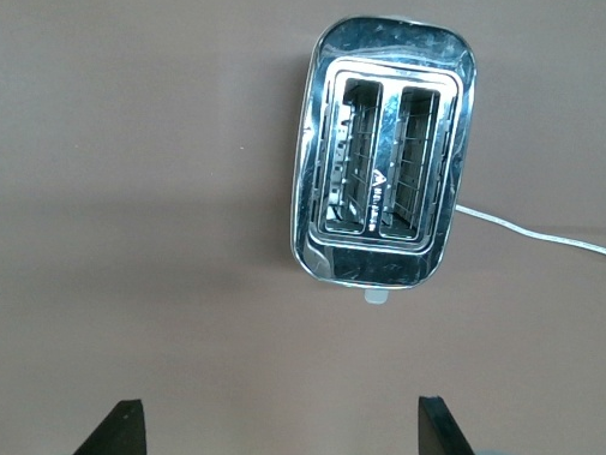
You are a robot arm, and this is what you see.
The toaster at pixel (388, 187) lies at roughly 43.3 centimetres from the camera.
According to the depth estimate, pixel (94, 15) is 56.3 centimetres from the camera.
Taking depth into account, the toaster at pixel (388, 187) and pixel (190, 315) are 35.1 centimetres apart.
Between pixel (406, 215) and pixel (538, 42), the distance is 30.0 centimetres.
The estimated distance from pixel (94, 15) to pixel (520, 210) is 59.4 centimetres.
